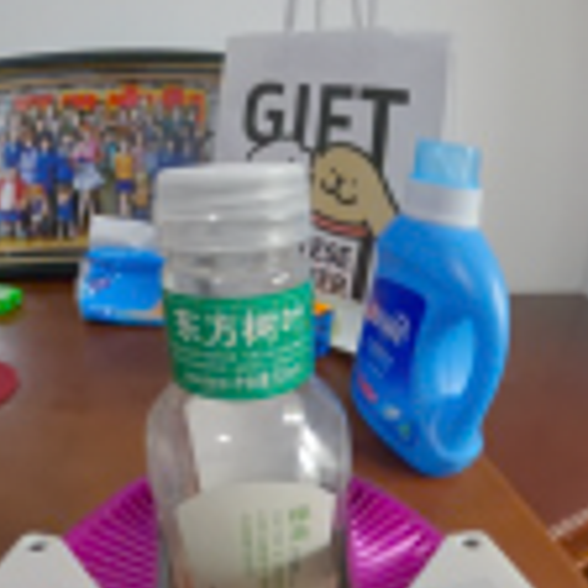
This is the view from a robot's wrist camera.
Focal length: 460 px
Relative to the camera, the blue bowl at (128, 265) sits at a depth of 0.505 meters.
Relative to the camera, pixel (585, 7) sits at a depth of 0.800 meters.
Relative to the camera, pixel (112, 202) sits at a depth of 0.630 meters.
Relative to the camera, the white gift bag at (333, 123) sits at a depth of 0.446 meters.
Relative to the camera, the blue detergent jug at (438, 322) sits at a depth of 0.312 meters.
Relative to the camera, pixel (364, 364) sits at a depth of 0.384 meters.
